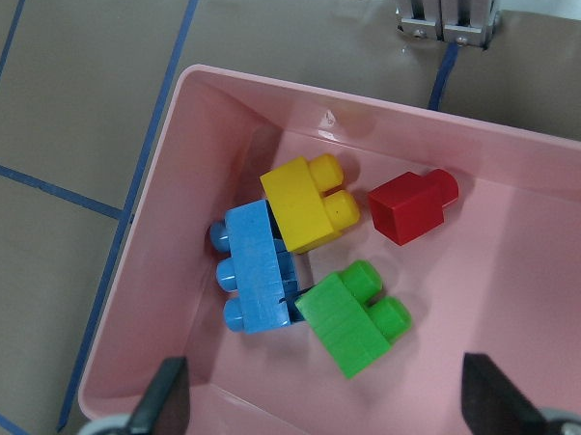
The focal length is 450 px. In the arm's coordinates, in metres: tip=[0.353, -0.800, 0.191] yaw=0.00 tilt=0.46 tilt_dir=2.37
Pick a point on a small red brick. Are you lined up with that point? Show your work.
Small red brick: pixel (411, 207)
Spot straight below the gripper: (383, 331)
Gap right in the picture ≈ 0.025 m
Gap up in the picture ≈ 0.078 m
Picture right, in the arm's axes = (cos(yaw), sin(yaw)) = (cos(0.00), sin(0.00)) = (1.000, 0.000)
Picture up, in the arm's axes = (-sin(yaw), cos(yaw)) = (0.000, 1.000)
Move = gap right × picture right + gap up × picture up = 0.025 × (1.000, 0.000) + 0.078 × (0.000, 1.000) = (0.025, 0.078) m
Goal = tip + move = (0.353, -0.800) + (0.025, 0.078) = (0.378, -0.722) m
Distance to move = √(0.025² + 0.078²) = 0.082 m
Lined up (within 0.02 m)? 0.082 ≥ 0.02, so no
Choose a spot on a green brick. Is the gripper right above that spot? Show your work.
Green brick: pixel (350, 321)
Spot straight below the gripper: (383, 331)
Gap right in the picture ≈ -0.022 m
Gap up in the picture ≈ 0.006 m
Picture right, in the arm's axes = (cos(yaw), sin(yaw)) = (cos(0.00), sin(0.00)) = (1.000, 0.000)
Picture up, in the arm's axes = (-sin(yaw), cos(yaw)) = (0.000, 1.000)
Move = gap right × picture right + gap up × picture up = -0.022 × (1.000, 0.000) + 0.006 × (0.000, 1.000) = (-0.022, 0.006) m
Goal = tip + move = (0.353, -0.800) + (-0.022, 0.006) = (0.331, -0.794) m
Distance to move = √((-0.022)² + 0.006²) = 0.023 m
Lined up (within 0.02 m)? 0.023 ≥ 0.02, so no
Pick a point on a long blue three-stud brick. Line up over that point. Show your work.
Long blue three-stud brick: pixel (257, 266)
Spot straight below the gripper: (383, 331)
Gap right in the picture ≈ -0.090 m
Gap up in the picture ≈ 0.046 m
Picture right, in the arm's axes = (cos(yaw), sin(yaw)) = (cos(0.00), sin(0.00)) = (1.000, 0.000)
Picture up, in the arm's axes = (-sin(yaw), cos(yaw)) = (0.000, 1.000)
Move = gap right × picture right + gap up × picture up = -0.090 × (1.000, 0.000) + 0.046 × (0.000, 1.000) = (-0.090, 0.046) m
Goal = tip + move = (0.353, -0.800) + (-0.090, 0.046) = (0.263, -0.754) m
Distance to move = √((-0.090)² + 0.046²) = 0.101 m
Lined up already (within 0.02 m)? 0.101 ≥ 0.02, so no
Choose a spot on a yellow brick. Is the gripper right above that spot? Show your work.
Yellow brick: pixel (306, 203)
Spot straight below the gripper: (383, 331)
Gap right in the picture ≈ -0.050 m
Gap up in the picture ≈ 0.090 m
Picture right, in the arm's axes = (cos(yaw), sin(yaw)) = (cos(0.00), sin(0.00)) = (1.000, 0.000)
Picture up, in the arm's axes = (-sin(yaw), cos(yaw)) = (0.000, 1.000)
Move = gap right × picture right + gap up × picture up = -0.050 × (1.000, 0.000) + 0.090 × (0.000, 1.000) = (-0.050, 0.090) m
Goal = tip + move = (0.353, -0.800) + (-0.050, 0.090) = (0.303, -0.710) m
Distance to move = √((-0.050)² + 0.090²) = 0.103 m
Lined up (within 0.02 m)? 0.103 ≥ 0.02, so no
